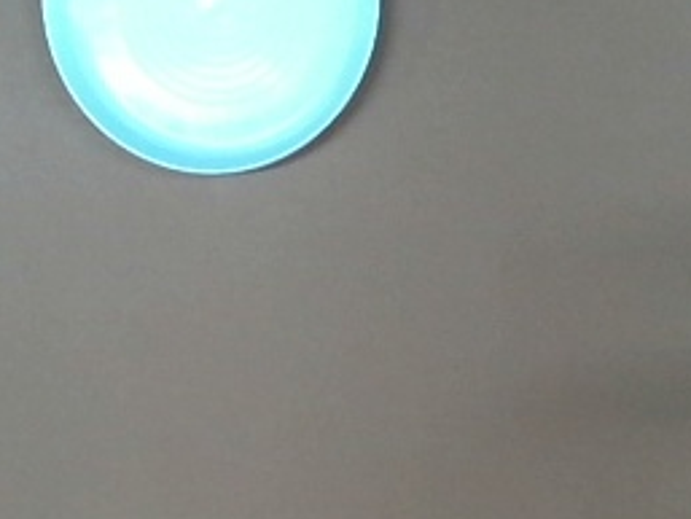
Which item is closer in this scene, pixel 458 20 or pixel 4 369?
pixel 458 20

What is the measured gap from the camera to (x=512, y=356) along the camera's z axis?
1.984ft

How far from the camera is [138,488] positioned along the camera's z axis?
2.072ft

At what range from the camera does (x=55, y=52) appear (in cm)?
58.7

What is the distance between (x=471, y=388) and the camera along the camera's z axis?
23.96 inches

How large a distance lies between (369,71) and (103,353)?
0.748 feet

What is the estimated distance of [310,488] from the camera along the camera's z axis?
62.3cm

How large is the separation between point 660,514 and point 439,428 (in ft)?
0.463

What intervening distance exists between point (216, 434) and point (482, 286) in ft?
0.597

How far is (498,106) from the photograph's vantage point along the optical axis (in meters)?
0.589

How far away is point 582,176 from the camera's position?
1.935 ft

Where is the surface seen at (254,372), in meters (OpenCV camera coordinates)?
(-0.054, 0.068, 0.617)

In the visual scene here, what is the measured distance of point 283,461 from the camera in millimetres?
622

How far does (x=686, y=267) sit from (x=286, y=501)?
272 mm

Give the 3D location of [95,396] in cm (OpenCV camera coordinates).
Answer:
(-15.1, 8.4, 62.7)

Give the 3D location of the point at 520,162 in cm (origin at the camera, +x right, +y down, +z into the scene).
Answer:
(9.8, -5.3, 59.2)

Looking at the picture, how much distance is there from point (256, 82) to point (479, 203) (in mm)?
142

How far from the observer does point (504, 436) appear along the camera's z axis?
2.003ft

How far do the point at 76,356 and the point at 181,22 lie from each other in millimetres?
205
